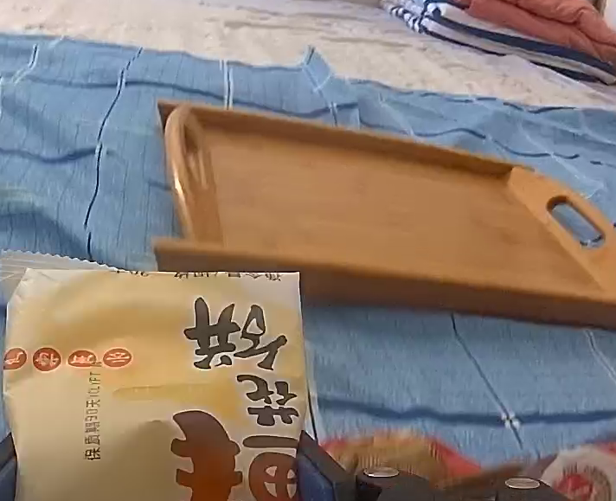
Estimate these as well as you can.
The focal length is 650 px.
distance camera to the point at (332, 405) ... 29 centimetres
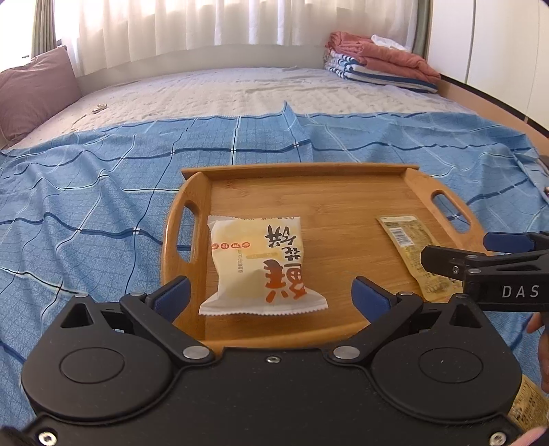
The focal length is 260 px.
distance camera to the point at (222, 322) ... 19 centimetres
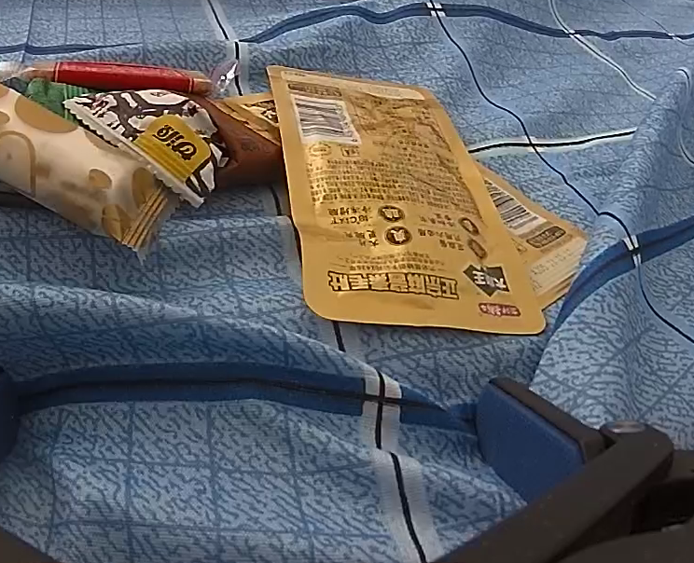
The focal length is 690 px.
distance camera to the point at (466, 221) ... 20 centimetres
